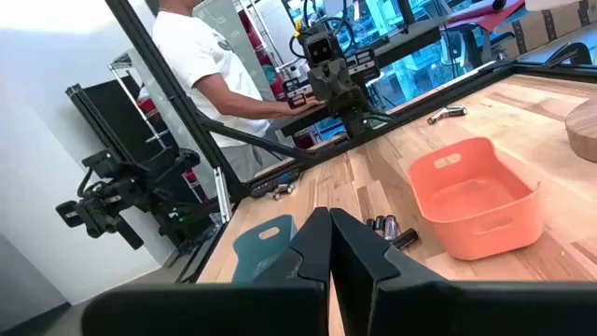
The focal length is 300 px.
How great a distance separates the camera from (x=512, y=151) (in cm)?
42.2

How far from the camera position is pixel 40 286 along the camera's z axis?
9.016ft

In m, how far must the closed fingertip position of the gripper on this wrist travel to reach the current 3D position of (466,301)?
0.075

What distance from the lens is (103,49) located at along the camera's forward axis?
95.54 inches

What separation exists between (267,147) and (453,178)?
48.2cm

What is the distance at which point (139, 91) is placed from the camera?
2553mm

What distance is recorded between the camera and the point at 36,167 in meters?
2.337

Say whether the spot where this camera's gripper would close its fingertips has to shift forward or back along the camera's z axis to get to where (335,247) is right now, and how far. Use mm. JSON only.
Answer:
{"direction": "back", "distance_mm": 22}

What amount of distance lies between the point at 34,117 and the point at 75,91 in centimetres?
37.9

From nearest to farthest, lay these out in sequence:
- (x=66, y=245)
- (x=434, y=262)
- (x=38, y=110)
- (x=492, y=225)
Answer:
(x=492, y=225), (x=434, y=262), (x=38, y=110), (x=66, y=245)

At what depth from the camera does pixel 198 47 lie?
0.935 m

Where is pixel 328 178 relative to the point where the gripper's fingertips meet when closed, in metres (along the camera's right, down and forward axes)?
(0.050, 0.002, 0.551)

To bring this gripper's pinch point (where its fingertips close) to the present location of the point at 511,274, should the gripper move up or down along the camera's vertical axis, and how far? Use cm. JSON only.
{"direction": "down", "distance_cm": 7.4}

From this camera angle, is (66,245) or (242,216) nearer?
(242,216)

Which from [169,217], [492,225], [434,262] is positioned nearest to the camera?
[492,225]

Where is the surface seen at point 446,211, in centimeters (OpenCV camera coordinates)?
(17.7, 5.1, 36.8)

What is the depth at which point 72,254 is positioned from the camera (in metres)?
2.614

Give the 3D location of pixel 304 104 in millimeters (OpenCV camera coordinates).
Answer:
(7, -128, 596)

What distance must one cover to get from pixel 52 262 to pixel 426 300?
347.2 centimetres

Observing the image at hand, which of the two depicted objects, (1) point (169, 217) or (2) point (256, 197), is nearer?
(2) point (256, 197)

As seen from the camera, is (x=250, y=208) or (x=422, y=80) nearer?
(x=250, y=208)

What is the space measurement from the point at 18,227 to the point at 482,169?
10.924 feet

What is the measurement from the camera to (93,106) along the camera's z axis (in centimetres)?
224.4

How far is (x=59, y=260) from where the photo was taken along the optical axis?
2.621 metres

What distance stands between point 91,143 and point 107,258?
40.39 inches

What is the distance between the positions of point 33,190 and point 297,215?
2.785 meters

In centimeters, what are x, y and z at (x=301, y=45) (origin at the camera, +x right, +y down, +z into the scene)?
(0.2, -24.6, 60.0)
